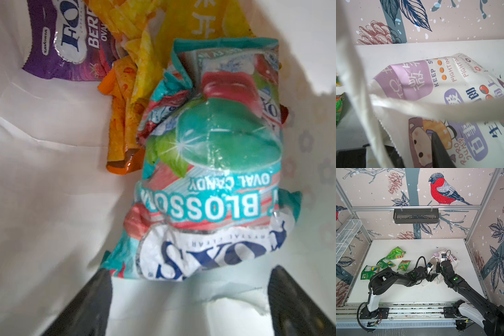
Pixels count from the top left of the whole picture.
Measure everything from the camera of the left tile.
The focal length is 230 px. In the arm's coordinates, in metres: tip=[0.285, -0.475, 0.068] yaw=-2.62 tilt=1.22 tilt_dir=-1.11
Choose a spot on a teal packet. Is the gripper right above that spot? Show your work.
Teal packet: pixel (217, 157)
Where the gripper would land: (170, 307)
Gap right in the picture ≈ 0.009 m
Gap up in the picture ≈ 0.038 m
Picture right, in the arm's axes = (cos(yaw), sin(yaw)) = (cos(-2.62), sin(-2.62)) = (-0.867, -0.498)
Picture up, in the arm's axes = (-sin(yaw), cos(yaw)) = (0.498, -0.867)
Move = gap right × picture right + gap up × picture up = 0.009 × (-0.867, -0.498) + 0.038 × (0.498, -0.867) = (0.011, -0.037) m
Goal = tip + move = (0.285, -0.475) + (0.011, -0.037) = (0.296, -0.512) m
Distance to move = √(0.011² + (-0.037)²) = 0.039 m
Lined up (within 0.02 m)? 0.039 ≥ 0.02, so no
